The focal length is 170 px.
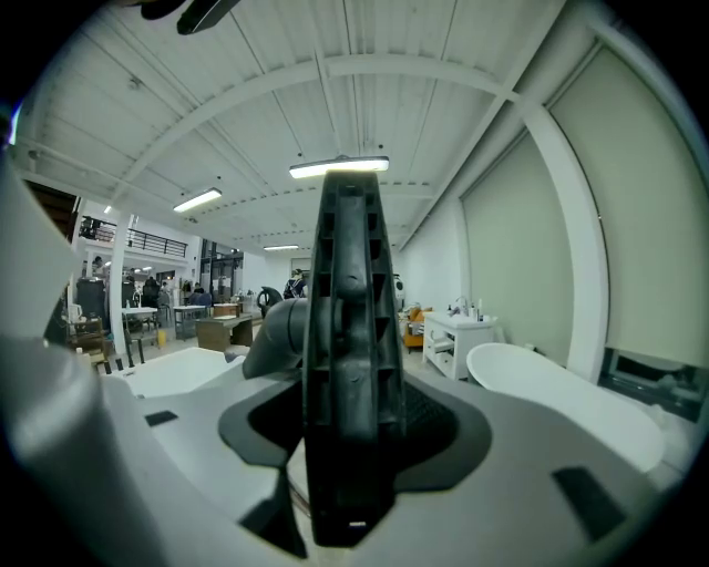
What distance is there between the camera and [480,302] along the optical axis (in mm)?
1503

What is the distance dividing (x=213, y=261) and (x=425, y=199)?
21.833 ft

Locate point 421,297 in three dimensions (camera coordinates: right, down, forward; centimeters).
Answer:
(160.9, 29.6, 395.2)

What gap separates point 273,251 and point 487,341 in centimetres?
557.1

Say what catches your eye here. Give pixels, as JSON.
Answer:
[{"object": "nozzle", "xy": [346, 367]}]

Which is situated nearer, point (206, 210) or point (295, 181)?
point (295, 181)

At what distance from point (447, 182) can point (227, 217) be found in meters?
4.497

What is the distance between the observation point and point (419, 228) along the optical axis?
12.948 feet

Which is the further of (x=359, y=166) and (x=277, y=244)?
(x=277, y=244)

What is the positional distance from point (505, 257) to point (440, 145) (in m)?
1.592

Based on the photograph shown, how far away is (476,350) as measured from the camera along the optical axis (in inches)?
40.45

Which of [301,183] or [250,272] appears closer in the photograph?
[301,183]

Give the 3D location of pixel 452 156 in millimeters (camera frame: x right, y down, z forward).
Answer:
(1313, -1755, 1759)

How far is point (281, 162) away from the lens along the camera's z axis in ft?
6.200

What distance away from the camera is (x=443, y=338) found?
170.3 centimetres

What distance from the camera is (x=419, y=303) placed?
410.8 centimetres

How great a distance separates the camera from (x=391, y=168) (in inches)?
85.80

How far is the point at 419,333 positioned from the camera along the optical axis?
2.677 metres
